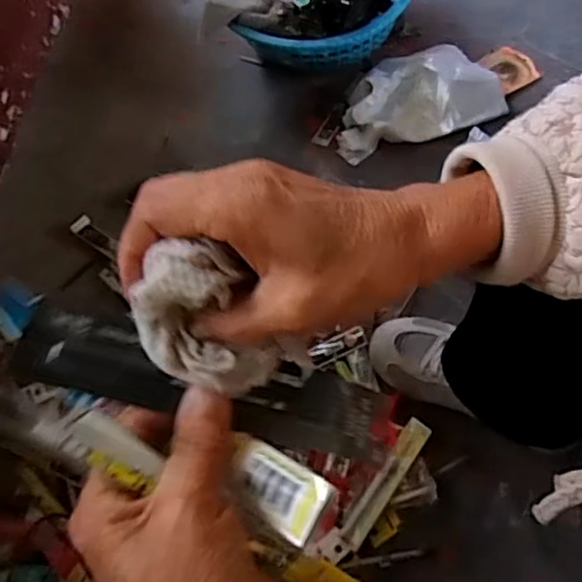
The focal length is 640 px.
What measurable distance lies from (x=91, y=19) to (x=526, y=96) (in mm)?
793

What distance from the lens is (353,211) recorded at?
25.2 centimetres

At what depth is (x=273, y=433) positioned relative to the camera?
299 mm

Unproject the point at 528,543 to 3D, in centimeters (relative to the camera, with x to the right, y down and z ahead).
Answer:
(25.0, 25.7, 68.5)

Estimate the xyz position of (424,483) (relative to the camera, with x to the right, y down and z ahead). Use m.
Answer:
(0.145, 0.199, 0.705)

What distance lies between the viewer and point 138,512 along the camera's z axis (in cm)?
27.0

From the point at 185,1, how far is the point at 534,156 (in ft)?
3.51

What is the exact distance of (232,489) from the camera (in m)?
0.29

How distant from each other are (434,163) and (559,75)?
0.886 feet

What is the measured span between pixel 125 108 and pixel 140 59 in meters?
0.10

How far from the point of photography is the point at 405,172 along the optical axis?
0.93 meters

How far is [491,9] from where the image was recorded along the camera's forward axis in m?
1.03

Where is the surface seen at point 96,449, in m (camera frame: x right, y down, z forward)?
(-0.072, 0.058, 0.272)

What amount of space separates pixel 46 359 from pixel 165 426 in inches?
2.20

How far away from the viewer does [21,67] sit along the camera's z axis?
1058 millimetres

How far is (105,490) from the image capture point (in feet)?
0.91

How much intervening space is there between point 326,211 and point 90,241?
0.76m

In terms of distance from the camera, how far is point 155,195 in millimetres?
262
